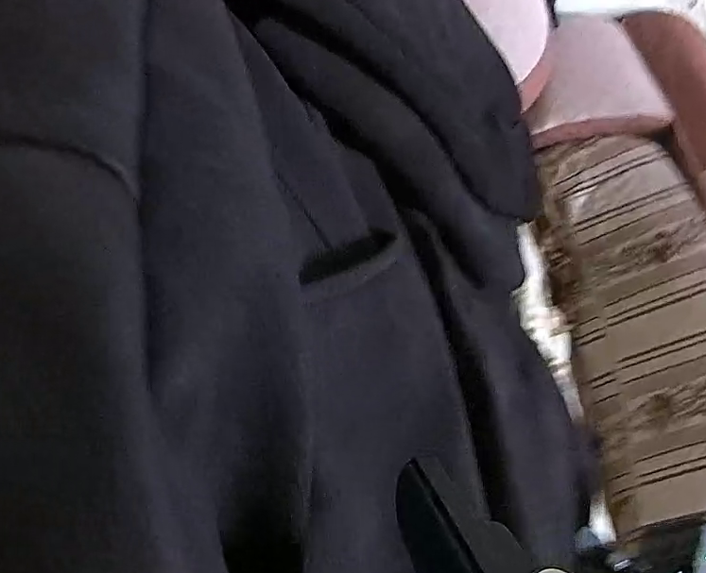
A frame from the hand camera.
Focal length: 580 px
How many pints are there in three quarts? Six pints
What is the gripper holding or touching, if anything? Possibly the dark garment, but it's unclear
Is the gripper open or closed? I can't tell, because only a small dark part at the bottom edge is visible.
Give me the range from the camera to point (566,270). [inches] A rough figure will do. 35 in
Say the depth of point (611,492). [inches] A rough figure will do. 28 in
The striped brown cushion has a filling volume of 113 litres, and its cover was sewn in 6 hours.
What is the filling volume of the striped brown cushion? The striped brown cushion has a filling volume of 113 litres.
Does point (471,65) sit beyond the 30 in mark from the camera? no
What's the camera-distance offset of point (593,42) beyond the striped cushion near (672,362)? [inches] A rough figure will do. 10 in
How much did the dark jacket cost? The photo can't tell me what the jacket cost.
